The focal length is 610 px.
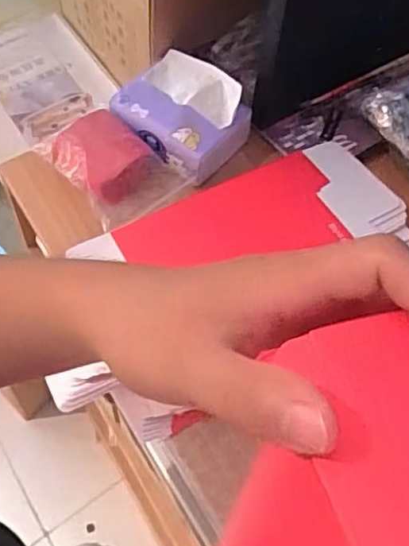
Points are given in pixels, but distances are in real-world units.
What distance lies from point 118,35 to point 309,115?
0.256m

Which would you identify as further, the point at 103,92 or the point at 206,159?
the point at 103,92

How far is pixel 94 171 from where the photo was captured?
25.08 inches

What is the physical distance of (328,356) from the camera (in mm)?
194

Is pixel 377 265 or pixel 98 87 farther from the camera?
pixel 98 87

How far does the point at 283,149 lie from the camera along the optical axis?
714mm

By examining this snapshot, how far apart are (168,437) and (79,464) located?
830mm

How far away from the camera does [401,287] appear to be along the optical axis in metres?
0.194

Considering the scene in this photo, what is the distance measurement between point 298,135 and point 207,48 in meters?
0.155

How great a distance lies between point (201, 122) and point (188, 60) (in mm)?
82

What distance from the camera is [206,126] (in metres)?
0.648

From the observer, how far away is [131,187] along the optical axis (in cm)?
64.6

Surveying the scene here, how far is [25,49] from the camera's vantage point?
834 millimetres

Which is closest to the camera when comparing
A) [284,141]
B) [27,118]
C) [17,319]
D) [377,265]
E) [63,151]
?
[377,265]

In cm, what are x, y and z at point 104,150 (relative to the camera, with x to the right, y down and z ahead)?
(-10.7, -13.1, 63.6)

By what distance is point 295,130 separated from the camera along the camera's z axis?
71.7cm

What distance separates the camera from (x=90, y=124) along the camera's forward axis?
660 millimetres

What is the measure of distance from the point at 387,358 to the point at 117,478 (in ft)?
3.896

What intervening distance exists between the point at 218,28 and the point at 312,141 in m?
0.177

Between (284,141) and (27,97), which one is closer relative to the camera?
(284,141)

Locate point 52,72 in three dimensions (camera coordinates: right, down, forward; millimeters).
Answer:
(-215, -283, 826)

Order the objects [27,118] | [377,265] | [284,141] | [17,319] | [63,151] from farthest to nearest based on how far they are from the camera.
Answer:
1. [27,118]
2. [284,141]
3. [63,151]
4. [17,319]
5. [377,265]

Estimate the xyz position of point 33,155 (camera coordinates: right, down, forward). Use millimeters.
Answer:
(-191, -132, 668)
